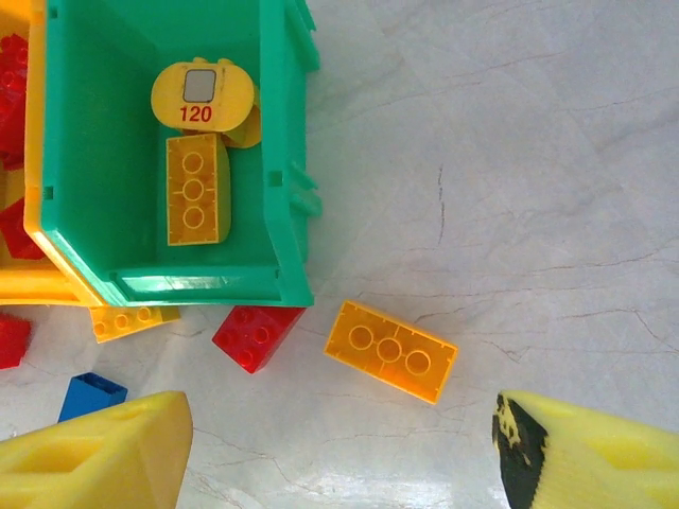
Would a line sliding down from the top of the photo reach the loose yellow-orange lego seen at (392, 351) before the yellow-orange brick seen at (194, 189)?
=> no
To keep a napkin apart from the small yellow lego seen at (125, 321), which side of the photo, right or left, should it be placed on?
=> right
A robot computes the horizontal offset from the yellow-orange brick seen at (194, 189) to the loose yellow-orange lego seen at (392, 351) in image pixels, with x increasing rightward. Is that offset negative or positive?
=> positive
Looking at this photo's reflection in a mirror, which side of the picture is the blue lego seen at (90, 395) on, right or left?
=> right
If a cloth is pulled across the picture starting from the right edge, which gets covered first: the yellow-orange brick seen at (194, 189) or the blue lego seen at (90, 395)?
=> the yellow-orange brick
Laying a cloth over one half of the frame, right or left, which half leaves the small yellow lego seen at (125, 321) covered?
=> left
